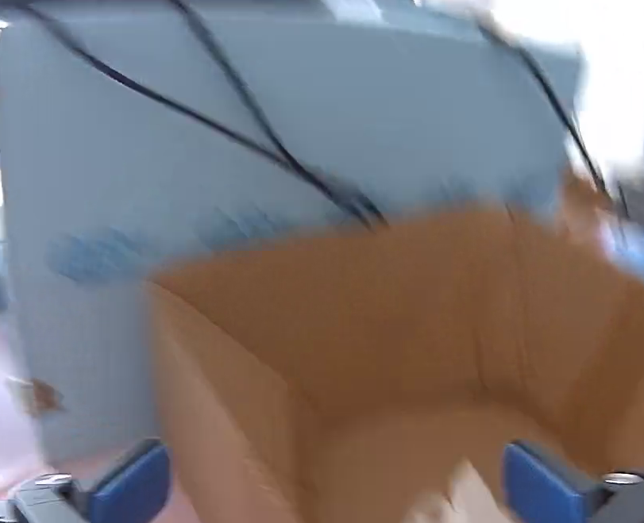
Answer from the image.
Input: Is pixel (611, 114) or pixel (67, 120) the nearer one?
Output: Pixel (67, 120)
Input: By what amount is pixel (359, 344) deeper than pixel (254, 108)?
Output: 0.087 meters
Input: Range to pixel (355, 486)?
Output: 0.376 meters
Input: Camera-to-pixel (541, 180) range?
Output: 0.496 meters
